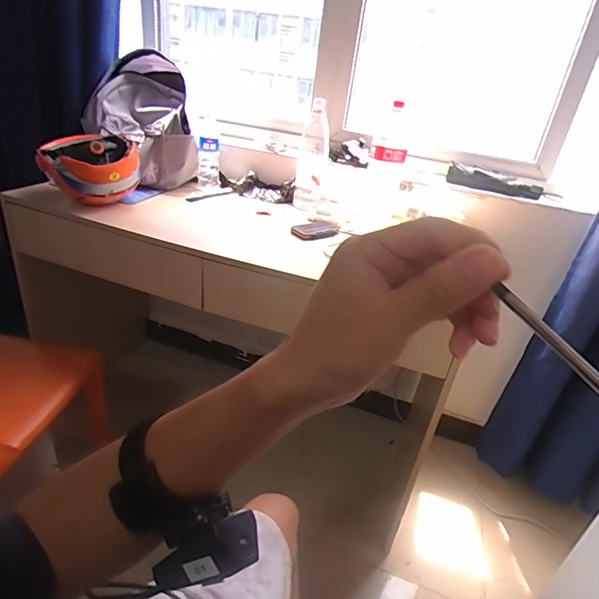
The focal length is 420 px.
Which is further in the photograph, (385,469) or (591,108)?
(385,469)

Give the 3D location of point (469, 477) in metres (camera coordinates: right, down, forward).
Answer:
(0.554, 0.581, 1.383)

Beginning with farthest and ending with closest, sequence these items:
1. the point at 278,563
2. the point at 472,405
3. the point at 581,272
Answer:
the point at 472,405 → the point at 581,272 → the point at 278,563

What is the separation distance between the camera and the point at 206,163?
4.418 ft

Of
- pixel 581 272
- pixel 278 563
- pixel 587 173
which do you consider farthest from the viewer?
pixel 587 173

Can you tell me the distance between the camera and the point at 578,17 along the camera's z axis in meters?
1.108

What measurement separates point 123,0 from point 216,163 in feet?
2.030

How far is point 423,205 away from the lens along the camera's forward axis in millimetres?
1258

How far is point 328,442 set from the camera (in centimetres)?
148.7

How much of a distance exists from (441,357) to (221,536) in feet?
2.292

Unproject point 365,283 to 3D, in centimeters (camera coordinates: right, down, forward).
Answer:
(3.1, -0.8, 20.1)

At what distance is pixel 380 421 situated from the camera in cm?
158.2

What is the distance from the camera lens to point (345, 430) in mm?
1541

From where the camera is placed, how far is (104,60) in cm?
137.6

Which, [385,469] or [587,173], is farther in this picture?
[385,469]

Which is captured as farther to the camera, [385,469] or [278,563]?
[385,469]

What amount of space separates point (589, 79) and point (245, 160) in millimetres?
1003

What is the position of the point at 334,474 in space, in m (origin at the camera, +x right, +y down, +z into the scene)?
(0.113, 0.569, 1.377)

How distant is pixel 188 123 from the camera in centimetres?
126.7

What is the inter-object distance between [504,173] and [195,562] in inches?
51.39

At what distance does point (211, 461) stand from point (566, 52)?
140.1 centimetres

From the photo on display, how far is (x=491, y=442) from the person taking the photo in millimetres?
1391

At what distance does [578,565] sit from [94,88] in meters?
1.684
